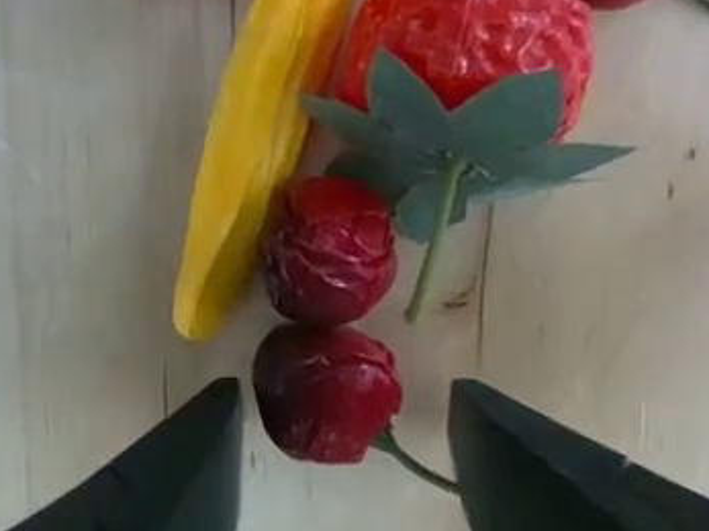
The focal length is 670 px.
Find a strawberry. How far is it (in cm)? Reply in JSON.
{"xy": [477, 13], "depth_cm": 7.3}
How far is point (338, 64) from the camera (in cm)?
9.2
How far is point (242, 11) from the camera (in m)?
0.100
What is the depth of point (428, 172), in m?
0.090
